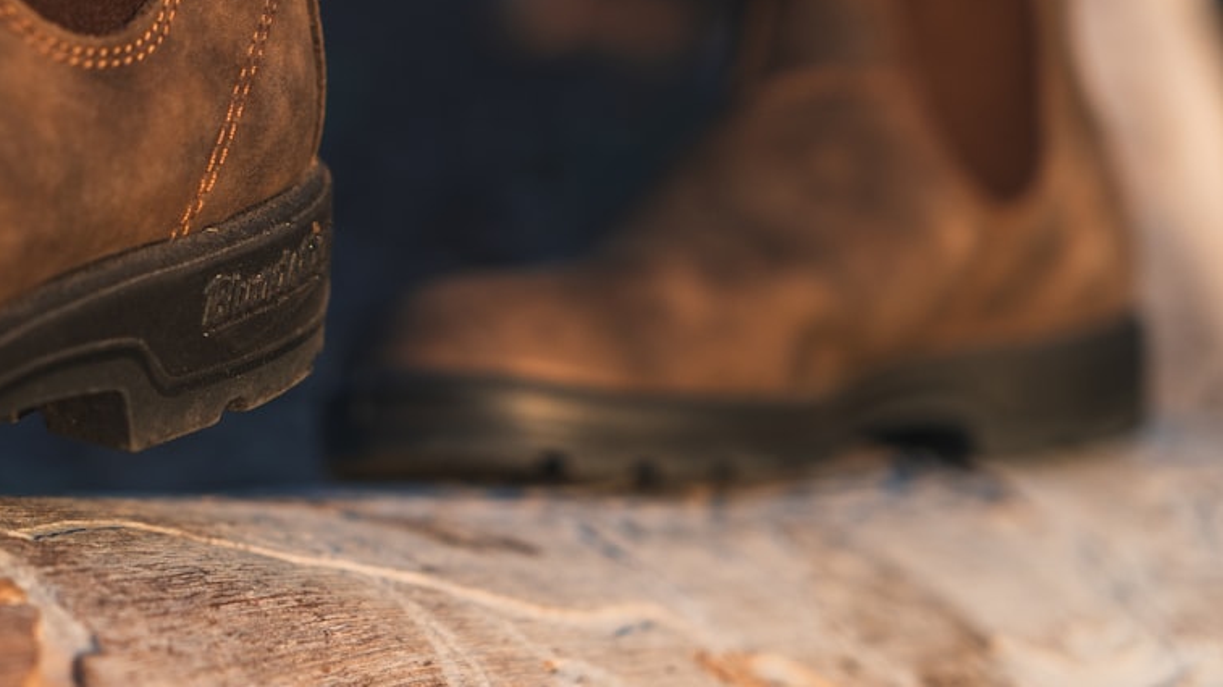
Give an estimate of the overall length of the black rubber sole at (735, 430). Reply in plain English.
The length of the black rubber sole at (735, 430) is about 24.6 centimetres.
